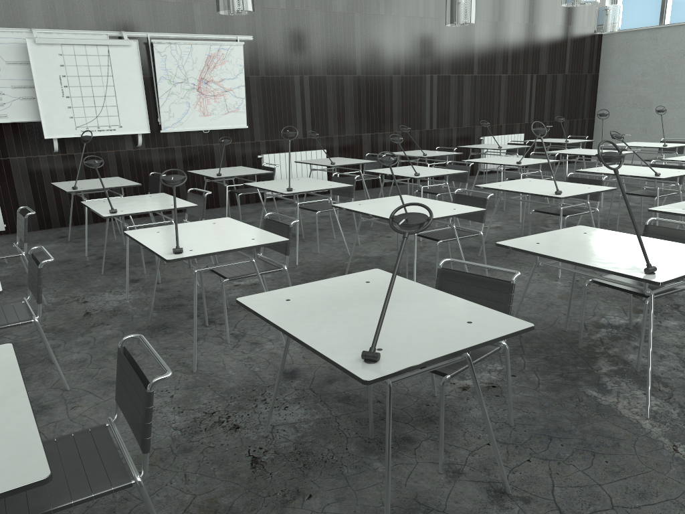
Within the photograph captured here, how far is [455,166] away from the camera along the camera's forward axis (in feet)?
21.9

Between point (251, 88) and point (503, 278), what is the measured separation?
197 inches

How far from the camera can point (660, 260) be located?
268cm

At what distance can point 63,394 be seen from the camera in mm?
3021

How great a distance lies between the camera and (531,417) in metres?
2.67

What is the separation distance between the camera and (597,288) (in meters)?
4.37

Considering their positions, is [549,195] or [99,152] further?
[99,152]

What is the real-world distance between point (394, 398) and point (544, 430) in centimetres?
70

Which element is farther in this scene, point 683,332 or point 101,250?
point 101,250

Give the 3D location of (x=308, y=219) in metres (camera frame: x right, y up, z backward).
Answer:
(-0.41, 0.46, -7.28)

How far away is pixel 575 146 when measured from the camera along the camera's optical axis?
9.79 meters

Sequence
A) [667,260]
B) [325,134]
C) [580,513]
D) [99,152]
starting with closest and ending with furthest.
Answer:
[580,513]
[667,260]
[99,152]
[325,134]

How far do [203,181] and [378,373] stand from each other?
6.87 m

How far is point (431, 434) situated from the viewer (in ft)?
8.44

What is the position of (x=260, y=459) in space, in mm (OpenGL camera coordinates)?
(-336, -830, -2433)

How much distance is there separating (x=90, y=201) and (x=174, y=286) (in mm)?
1020

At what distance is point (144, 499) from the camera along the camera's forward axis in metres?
1.65

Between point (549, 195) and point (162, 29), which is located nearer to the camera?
point (549, 195)

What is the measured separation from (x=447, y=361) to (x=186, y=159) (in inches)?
260

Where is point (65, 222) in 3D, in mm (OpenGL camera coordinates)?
(-3396, 422, -7265)

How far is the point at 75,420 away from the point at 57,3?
578 cm

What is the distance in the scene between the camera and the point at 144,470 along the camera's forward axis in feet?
5.40

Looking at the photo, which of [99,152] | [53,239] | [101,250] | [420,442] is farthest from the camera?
[99,152]
